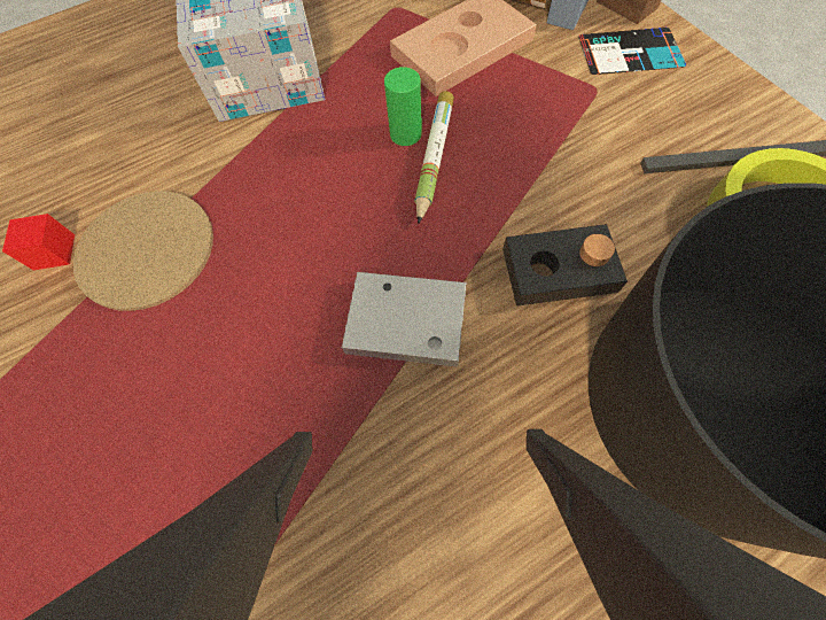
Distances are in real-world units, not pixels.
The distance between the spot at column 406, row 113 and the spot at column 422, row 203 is 72 mm.
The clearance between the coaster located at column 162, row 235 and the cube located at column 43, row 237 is 8 mm.
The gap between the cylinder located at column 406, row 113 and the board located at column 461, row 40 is 37 mm.
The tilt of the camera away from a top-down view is 24 degrees.
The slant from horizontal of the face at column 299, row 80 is 90 degrees.
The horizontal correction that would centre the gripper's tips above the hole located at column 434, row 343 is 78 mm.
